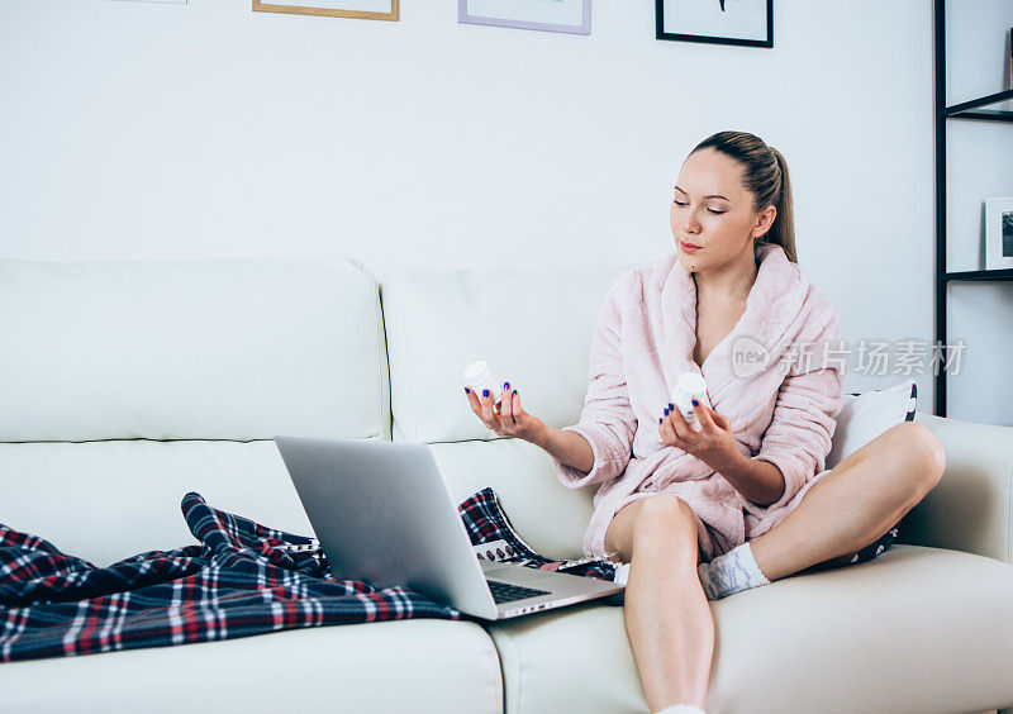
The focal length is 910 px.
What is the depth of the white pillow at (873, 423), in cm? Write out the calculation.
Endpoints: (827, 467), (915, 383)
Physical span: about 19.9 cm
Span in the image = sqrt((915 - 827)^2 + (467 - 383)^2) = 122 px
Depth = focal length * physical span / span in the image = 910 * 19.9 / 122 = 148.4 cm
